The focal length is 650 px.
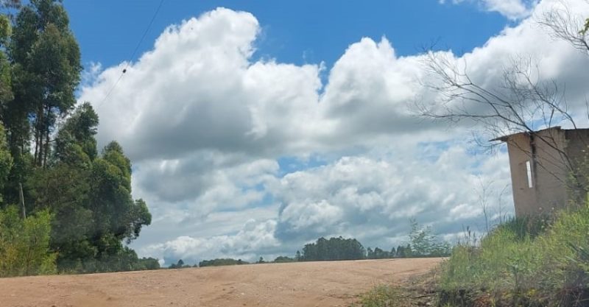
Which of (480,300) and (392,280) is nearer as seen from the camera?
(480,300)

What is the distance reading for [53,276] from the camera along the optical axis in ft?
43.5

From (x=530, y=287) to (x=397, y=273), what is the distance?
4.28 m

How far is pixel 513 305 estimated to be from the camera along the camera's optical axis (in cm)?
718

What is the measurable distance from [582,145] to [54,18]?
22.7 meters

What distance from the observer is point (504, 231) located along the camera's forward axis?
9.78 m

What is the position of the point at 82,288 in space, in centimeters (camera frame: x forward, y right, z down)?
(1127, -370, 237)

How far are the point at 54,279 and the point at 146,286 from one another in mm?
2048

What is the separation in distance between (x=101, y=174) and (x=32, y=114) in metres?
3.98

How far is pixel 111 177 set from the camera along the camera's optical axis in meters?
29.1

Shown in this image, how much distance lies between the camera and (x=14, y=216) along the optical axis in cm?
2194

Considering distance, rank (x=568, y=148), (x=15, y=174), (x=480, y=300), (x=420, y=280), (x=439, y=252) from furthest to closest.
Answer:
(x=15, y=174) > (x=568, y=148) > (x=439, y=252) > (x=420, y=280) > (x=480, y=300)

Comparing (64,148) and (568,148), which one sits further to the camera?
(64,148)

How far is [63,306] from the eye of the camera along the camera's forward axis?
10.1m

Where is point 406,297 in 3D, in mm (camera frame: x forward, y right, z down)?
(8961, 1559, 2004)

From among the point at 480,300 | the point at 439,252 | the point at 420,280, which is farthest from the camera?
the point at 439,252

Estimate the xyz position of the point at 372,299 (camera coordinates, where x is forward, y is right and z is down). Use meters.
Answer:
(9.02, 1.09, 2.04)

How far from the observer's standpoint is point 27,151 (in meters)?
28.0

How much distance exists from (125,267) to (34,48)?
34.1 ft

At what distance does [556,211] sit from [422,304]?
2.44 m

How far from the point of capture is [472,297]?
798 cm

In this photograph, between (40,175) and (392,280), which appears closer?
(392,280)

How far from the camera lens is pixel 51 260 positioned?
20141 mm
